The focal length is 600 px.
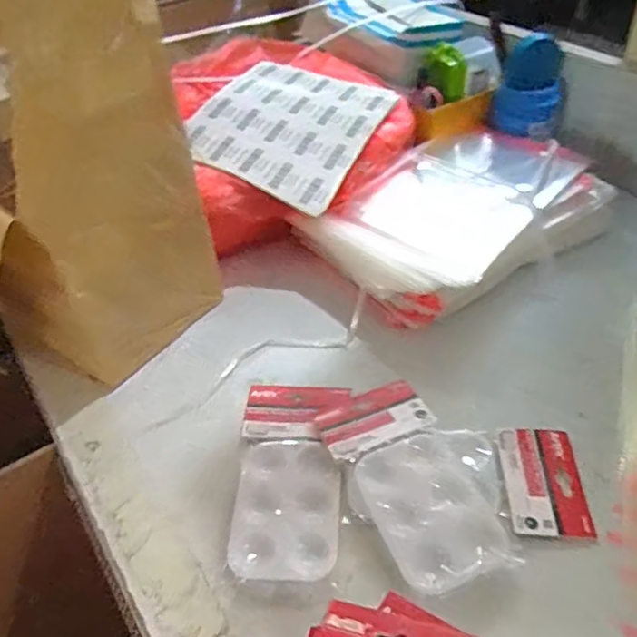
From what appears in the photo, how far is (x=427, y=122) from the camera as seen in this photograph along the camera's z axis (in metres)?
0.829

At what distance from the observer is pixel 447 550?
0.448 meters

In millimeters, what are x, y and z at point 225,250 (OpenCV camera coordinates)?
(-108, -79, 703)

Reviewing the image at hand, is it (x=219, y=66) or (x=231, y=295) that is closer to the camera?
(x=231, y=295)

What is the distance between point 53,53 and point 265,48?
489 millimetres

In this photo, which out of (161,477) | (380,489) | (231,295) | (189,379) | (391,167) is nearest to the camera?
(380,489)

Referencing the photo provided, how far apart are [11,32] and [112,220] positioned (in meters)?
0.182

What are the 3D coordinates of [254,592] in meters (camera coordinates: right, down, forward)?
(-0.048, 0.206, 0.453)

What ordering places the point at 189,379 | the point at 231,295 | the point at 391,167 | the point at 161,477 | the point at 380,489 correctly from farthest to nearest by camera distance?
1. the point at 391,167
2. the point at 231,295
3. the point at 189,379
4. the point at 161,477
5. the point at 380,489

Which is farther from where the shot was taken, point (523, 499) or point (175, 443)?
point (175, 443)

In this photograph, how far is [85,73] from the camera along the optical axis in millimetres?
454

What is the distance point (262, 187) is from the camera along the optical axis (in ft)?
2.230

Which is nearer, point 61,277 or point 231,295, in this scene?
point 61,277

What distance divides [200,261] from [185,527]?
27.8cm

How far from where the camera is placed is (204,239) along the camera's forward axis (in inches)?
25.20

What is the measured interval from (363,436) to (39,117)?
358 millimetres

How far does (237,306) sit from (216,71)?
349 mm

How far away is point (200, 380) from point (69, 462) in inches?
5.58

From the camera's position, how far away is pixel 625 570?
0.448 m

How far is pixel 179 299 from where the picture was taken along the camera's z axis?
645mm

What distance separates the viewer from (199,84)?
0.782 metres

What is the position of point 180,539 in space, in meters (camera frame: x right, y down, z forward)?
(-0.113, 0.181, 0.494)

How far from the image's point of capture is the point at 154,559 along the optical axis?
484mm
